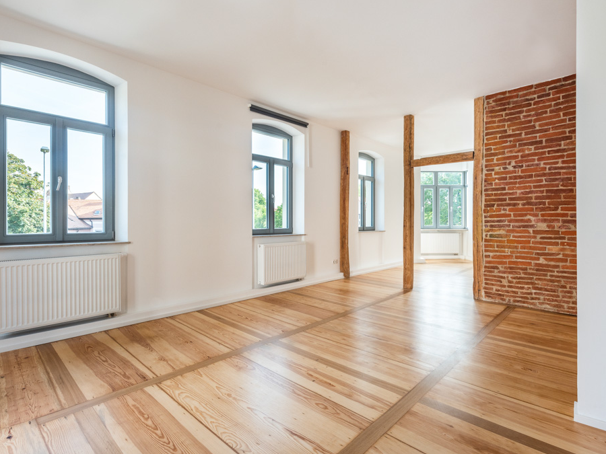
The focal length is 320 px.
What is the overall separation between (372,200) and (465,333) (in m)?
4.64

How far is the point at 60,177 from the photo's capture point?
330cm

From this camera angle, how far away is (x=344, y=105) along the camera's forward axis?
4808 millimetres

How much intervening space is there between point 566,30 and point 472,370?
310cm

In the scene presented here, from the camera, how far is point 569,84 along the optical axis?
12.2 feet

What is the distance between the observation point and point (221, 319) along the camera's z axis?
3.70 metres

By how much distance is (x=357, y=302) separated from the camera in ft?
14.5

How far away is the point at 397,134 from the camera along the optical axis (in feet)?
21.5

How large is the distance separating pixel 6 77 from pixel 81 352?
2659mm

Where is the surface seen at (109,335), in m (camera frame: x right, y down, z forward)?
(-1.90, 1.08, 3.24)

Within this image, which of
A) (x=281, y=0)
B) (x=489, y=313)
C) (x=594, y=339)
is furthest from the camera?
(x=489, y=313)

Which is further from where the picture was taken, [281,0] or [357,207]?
[357,207]

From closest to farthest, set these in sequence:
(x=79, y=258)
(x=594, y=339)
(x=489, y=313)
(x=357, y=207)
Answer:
1. (x=594, y=339)
2. (x=79, y=258)
3. (x=489, y=313)
4. (x=357, y=207)

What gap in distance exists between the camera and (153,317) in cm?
373

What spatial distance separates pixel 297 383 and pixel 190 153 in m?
3.04

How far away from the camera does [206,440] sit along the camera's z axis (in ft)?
5.47

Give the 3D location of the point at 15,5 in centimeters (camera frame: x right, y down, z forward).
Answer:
(-235, -182, 270)

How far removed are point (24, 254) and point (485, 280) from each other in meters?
5.35

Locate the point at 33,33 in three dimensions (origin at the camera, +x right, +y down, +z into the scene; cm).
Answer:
(-243, -176, 297)

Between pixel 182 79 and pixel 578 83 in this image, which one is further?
pixel 182 79

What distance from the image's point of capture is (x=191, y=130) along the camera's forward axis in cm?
405

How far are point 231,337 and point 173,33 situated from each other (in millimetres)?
2931

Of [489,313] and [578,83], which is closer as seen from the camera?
[578,83]
